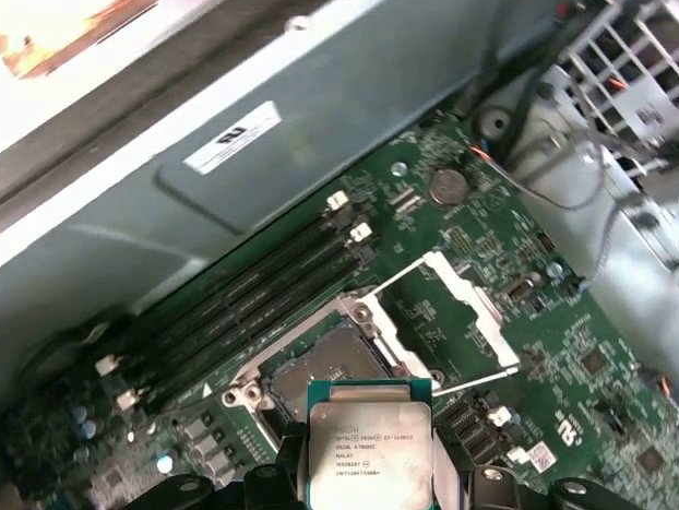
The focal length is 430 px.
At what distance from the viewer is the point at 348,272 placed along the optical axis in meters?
0.230

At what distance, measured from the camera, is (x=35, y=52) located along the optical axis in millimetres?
259

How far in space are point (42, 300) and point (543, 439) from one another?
9.44 inches

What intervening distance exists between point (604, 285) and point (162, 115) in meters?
0.252

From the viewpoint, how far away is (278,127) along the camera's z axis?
14.4 centimetres

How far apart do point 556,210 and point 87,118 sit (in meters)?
0.242

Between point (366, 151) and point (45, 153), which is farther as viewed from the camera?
point (366, 151)

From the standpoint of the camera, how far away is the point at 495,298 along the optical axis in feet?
0.765

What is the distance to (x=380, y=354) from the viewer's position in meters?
0.226

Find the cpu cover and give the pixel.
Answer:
[463,312]

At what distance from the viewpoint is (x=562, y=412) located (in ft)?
0.745

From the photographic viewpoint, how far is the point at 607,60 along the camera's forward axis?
0.212 m

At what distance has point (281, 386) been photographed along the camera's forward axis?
8.88 inches

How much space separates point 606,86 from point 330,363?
0.202 m

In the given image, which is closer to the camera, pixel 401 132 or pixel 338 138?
pixel 338 138

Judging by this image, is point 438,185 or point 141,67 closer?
point 141,67

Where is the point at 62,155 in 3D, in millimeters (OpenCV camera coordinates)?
(-56, -20, 86)

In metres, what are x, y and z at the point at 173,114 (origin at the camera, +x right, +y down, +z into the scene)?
(-0.034, -0.028, 0.088)
